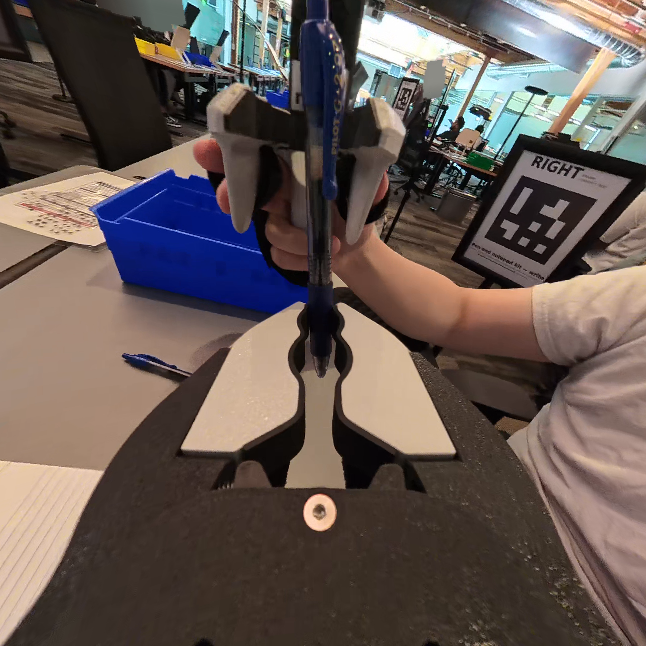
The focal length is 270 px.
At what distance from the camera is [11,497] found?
190mm

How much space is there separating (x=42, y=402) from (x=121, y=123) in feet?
3.68

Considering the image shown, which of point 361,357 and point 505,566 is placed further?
point 361,357

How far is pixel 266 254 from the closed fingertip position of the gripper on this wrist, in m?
0.10

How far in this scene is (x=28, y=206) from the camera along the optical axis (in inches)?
17.42

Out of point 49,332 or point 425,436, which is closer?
point 425,436

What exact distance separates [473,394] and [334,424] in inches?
23.10

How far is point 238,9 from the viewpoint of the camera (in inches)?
188.57

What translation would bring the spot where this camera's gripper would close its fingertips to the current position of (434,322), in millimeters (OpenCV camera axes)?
(147, 8, 210)

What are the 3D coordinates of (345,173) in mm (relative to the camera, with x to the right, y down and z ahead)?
(11, -76, 138)

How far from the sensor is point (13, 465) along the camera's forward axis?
0.20 meters

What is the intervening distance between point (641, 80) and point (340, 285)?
7814 mm

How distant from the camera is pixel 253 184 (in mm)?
135

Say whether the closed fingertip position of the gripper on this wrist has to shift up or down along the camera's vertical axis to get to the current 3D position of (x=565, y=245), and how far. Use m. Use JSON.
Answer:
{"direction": "up", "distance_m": 0.166}

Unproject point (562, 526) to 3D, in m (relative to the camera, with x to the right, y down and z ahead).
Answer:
(0.273, 0.232, 0.309)

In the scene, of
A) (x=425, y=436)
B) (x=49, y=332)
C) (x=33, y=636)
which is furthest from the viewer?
(x=49, y=332)

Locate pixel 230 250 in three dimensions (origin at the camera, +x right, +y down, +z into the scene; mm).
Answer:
(-113, -88, 329)

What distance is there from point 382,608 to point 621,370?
0.40 meters

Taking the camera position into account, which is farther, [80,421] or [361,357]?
[80,421]

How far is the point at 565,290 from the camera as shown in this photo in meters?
0.33

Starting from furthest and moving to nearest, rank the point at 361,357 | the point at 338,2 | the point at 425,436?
the point at 338,2
the point at 361,357
the point at 425,436

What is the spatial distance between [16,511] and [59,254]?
34.0cm

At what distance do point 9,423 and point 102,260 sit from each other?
0.26 m

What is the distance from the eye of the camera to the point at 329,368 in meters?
0.36

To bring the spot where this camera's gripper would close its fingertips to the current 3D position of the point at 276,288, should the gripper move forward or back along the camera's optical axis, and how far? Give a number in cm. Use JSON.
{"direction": "forward", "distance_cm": 22.5}

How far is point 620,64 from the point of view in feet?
15.63

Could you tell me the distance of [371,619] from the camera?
3.8 centimetres
